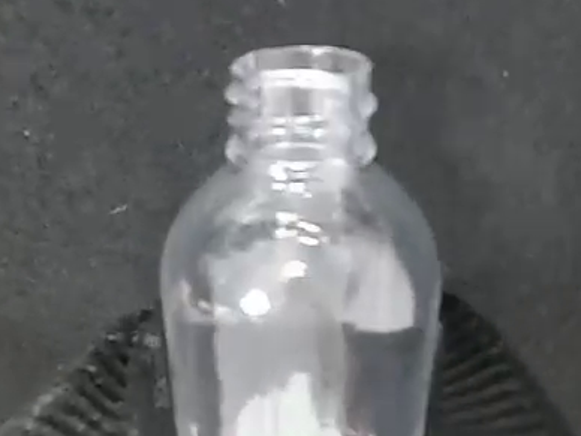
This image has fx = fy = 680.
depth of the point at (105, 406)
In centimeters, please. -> That's 10.0 centimeters.
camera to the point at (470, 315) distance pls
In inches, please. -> Approximately 4.7 inches.
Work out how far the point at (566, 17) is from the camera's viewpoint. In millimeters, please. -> Its depth is about 105 millimeters.
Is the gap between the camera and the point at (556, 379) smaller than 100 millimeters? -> no
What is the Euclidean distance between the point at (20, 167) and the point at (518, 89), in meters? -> I get 0.082 meters.
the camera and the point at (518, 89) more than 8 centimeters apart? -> yes
